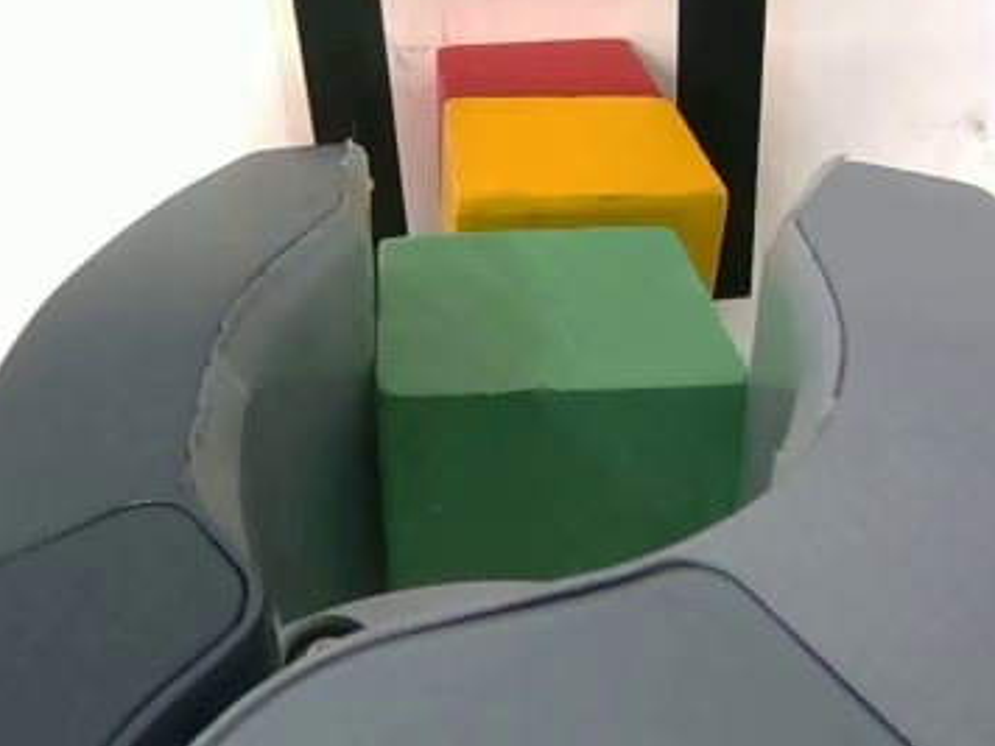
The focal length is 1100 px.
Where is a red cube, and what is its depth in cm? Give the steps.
Location: (543, 68)
Opposite edges: (436, 76), (645, 66)
Apparent size = sqrt((645 - 436)^2 + (76 - 66)^2) = 209 px
Physical size: about 4.1 cm
Distance = focal length * physical size / apparent size = 1100 * 4.1 / 209 = 21.6 cm
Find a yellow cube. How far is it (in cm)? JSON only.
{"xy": [582, 163], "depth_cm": 17.2}
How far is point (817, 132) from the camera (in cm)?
23.8
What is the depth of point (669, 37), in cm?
22.9
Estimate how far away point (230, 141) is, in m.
0.242
